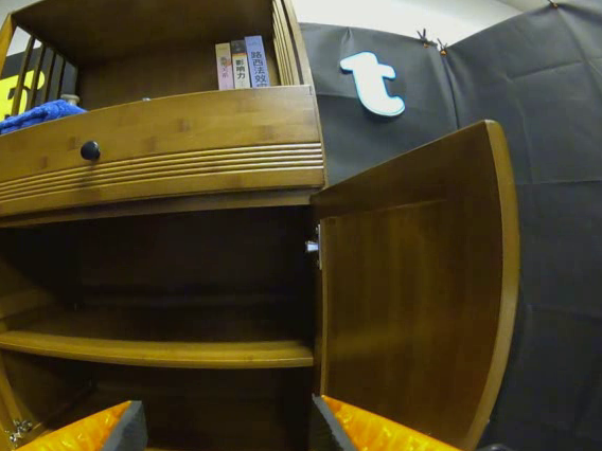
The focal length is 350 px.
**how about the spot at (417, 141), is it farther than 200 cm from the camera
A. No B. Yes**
A. No

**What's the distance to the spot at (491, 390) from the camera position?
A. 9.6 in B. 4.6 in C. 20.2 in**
B. 4.6 in

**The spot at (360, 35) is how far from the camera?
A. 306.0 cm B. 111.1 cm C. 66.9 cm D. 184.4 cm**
B. 111.1 cm

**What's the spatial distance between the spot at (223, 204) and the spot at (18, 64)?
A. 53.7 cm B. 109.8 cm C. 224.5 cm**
B. 109.8 cm

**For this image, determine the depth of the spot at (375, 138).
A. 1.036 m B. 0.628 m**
A. 1.036 m

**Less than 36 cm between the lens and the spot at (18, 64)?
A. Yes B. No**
B. No

